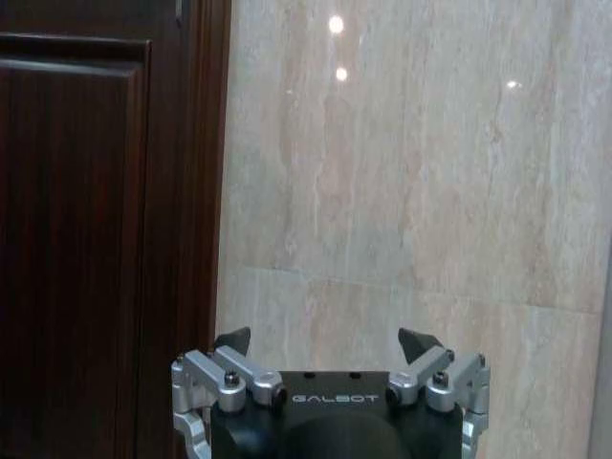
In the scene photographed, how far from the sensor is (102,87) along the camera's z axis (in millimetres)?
560

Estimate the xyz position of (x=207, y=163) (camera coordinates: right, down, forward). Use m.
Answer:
(-0.138, -0.073, 0.419)

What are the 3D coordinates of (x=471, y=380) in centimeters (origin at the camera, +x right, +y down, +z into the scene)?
(8.2, 5.5, 15.5)

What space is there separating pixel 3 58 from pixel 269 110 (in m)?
0.555

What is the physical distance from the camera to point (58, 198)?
0.580 m

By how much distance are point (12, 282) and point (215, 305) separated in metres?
0.474

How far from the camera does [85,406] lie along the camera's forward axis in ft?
1.944

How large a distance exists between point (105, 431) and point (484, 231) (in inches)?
27.86

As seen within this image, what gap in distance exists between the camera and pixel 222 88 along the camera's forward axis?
415 mm

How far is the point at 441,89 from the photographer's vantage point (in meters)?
0.396

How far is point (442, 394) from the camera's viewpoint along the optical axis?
5.08 inches

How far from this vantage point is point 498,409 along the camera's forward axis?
39.6 cm

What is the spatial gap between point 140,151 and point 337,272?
0.401m

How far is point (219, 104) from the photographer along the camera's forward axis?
0.413 m

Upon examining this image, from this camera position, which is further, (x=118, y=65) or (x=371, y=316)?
(x=118, y=65)

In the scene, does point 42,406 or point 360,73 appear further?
point 42,406

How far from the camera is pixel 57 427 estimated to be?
0.602m

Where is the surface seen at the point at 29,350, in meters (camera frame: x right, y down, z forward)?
(-0.552, 0.170, 0.603)

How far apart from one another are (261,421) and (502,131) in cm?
40.5

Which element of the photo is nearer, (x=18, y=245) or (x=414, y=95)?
(x=414, y=95)

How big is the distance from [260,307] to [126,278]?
30.5 centimetres
